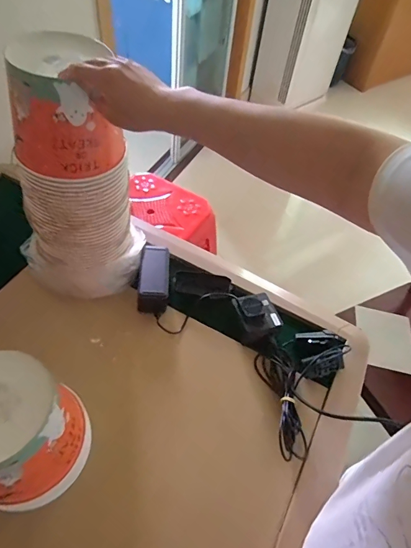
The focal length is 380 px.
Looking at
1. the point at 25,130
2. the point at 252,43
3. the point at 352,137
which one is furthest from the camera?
the point at 252,43

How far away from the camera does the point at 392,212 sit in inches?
11.66

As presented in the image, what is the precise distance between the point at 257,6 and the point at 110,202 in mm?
2412

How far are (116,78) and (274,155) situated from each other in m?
0.200

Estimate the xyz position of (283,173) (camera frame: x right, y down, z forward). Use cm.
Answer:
(7.6, -9.8, 37.5)

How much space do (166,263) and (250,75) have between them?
2296 mm

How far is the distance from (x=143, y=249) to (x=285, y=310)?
0.298m

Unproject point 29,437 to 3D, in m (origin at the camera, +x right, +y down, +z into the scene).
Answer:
(-0.184, 0.170, 0.402)

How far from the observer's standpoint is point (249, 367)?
0.661 m

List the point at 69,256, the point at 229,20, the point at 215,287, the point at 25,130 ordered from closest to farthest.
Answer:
the point at 25,130
the point at 69,256
the point at 215,287
the point at 229,20

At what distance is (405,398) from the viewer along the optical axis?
3.318 feet

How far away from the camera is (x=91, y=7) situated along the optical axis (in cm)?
106.8

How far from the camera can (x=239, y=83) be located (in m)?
2.477

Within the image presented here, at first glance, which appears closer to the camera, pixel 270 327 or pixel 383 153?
pixel 383 153

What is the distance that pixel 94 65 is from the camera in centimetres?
42.9

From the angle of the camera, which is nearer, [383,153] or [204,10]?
[383,153]

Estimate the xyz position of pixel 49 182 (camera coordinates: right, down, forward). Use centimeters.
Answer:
(-22.3, -13.1, 54.9)

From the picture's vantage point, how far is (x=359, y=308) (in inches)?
45.83

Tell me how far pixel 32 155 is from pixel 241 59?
2.301 m

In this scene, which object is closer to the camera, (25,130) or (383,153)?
(383,153)

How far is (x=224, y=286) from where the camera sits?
748 mm

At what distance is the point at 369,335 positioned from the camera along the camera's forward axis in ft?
3.615

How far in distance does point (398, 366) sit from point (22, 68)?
1.073 m
